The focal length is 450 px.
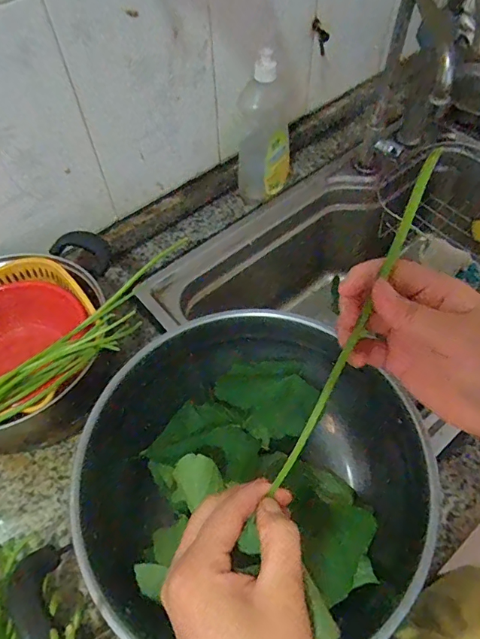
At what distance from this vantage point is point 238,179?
0.779 meters

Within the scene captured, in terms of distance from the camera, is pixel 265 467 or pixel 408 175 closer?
pixel 265 467

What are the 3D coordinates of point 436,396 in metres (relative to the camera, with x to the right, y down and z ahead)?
(0.117, 0.046, 0.266)

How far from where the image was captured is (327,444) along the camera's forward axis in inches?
20.05

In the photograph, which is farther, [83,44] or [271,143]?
[271,143]

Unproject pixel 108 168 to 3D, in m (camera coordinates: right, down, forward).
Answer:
(-0.184, -0.212, 0.628)

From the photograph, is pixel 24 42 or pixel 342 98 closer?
pixel 24 42

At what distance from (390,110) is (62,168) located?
0.660 m

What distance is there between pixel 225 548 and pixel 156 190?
0.605 m

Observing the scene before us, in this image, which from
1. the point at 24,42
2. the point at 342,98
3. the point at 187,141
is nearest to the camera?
the point at 24,42

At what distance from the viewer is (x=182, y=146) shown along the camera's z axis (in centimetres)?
69.4

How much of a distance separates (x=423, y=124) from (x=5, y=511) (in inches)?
37.59

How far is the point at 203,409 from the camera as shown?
50.0cm

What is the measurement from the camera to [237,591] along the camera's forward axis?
0.213m

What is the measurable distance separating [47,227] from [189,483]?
389mm

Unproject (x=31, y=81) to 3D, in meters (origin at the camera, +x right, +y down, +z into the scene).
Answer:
(-0.227, -0.260, 0.487)

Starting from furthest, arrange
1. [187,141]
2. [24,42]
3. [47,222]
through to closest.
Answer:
[187,141] → [47,222] → [24,42]

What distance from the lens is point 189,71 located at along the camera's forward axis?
60.9 centimetres

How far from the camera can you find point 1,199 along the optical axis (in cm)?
53.7

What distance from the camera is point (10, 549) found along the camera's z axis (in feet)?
1.592

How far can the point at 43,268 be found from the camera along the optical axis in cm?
56.4

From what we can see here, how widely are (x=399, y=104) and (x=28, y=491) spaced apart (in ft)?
2.953

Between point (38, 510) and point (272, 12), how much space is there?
28.39 inches
